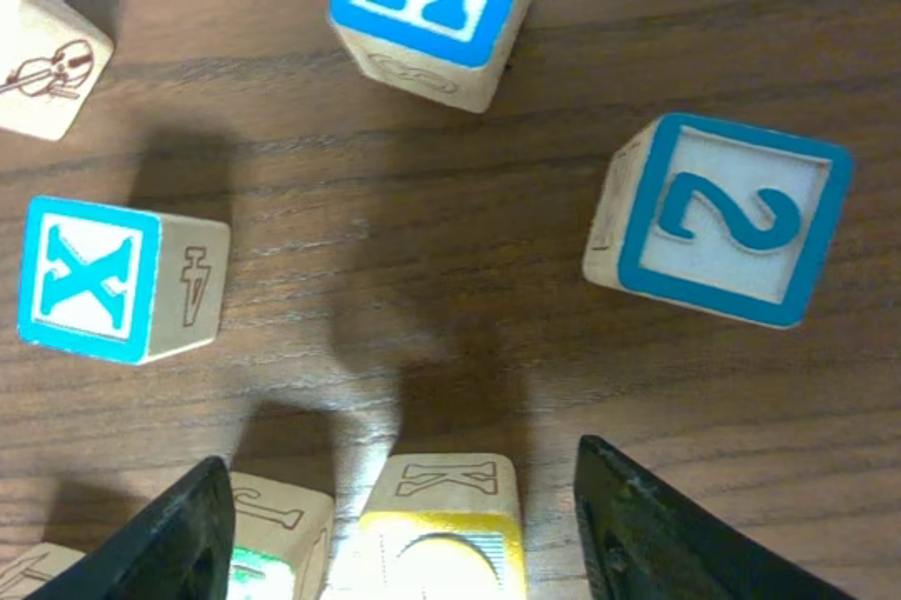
Pointing the fingers straight at the yellow block at pixel (432,534) calls for a shift of one centimetre to the right and one centimetre down.
Relative to where the jaws point in the wrist view, the green-lettered block at pixel (267,542) is two centimetres down.
For alignment with the green-lettered block at pixel (267,542), the direction of travel is left.
